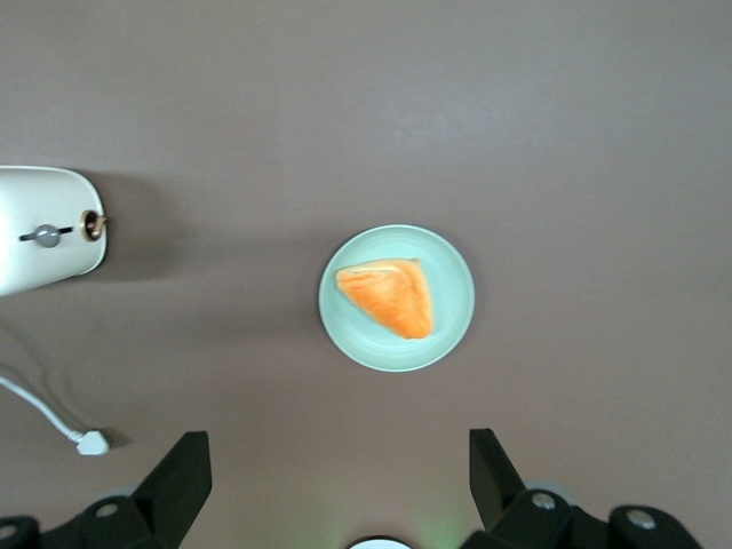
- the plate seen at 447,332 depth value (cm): 59
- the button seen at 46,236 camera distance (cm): 45
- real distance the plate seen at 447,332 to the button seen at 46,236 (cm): 48
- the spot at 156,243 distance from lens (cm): 59
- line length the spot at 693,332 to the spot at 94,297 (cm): 83
